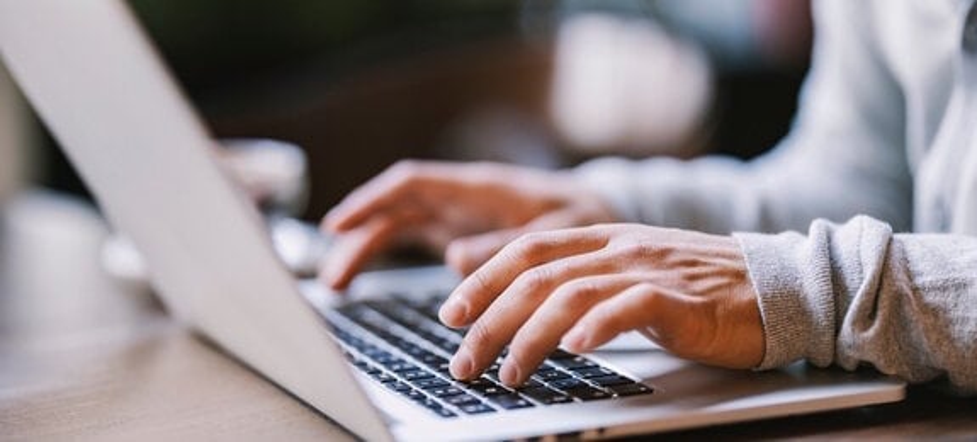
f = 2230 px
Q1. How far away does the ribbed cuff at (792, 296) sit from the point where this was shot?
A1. 42 inches

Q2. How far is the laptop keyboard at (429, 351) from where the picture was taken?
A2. 46 inches

